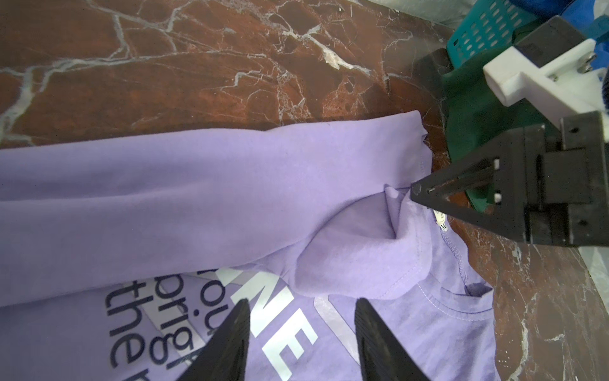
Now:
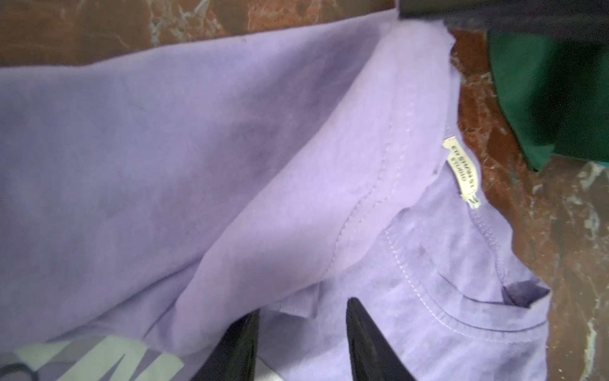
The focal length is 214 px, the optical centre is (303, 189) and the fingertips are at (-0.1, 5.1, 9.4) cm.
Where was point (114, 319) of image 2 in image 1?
[266, 262]
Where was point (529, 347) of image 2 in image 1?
[483, 323]
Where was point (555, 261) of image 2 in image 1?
[496, 275]
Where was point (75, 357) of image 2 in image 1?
[242, 282]
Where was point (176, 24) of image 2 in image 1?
[290, 110]
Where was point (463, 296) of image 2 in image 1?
[441, 287]
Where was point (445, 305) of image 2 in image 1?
[431, 289]
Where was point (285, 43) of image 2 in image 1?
[347, 128]
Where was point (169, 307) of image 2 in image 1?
[293, 262]
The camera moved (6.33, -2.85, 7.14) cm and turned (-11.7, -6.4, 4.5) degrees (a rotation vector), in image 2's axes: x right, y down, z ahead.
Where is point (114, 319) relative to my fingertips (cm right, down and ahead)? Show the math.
Match in image 1: (266, 262)
Lens distortion: small
Corrected for the turn = (266, 262) rotated by (11.7, 6.4, -4.5) degrees = (295, 217)
Parallax in x = 295 − 114 = 181 px
Pixels from centre = 295 − 303 = -8 px
Depth = (focal length × move right − pixels from centre × move ahead) / parallax = (214 × 6.33 − (-8) × 7.14) / 181 = (1354.62 − (-57.12)) / 181 = 1411.74 / 181 = 7.8 cm
Right of the camera ≈ -6.9 cm
Down from the camera ≈ 4.4 cm
Offset = (right, down, depth) − fingertips = (-6.9, 4.4, 7.8) − (-0.1, 5.1, 9.4) = (-6.8, -0.7, -1.6) cm
Between the fingers? no
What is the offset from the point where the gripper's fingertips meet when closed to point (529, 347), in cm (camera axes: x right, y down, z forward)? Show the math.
Match in image 1: (483, 323)
Lens distortion: small
Corrected for the turn = (483, 323) rotated by (11.7, 6.4, -4.5) degrees = (516, 264)
Parallax in y = 264 − 347 = -83 px
Pixels from centre = 264 − 189 = 75 px
Depth = (focal length × move down − pixels from centre × move ahead) / parallax = (214 × (-2.85) − 75 × 7.14) / (-83) = (-609.9 − 535.5) / (-83) = -1145.4 / (-83) = 13.8 cm
Right of the camera ≈ 14.6 cm
Down from the camera ≈ 9.5 cm
Offset = (right, down, depth) − fingertips = (14.6, 9.5, 13.8) − (-0.1, 5.1, 9.4) = (14.7, 4.4, 4.4) cm
Between the fingers? no
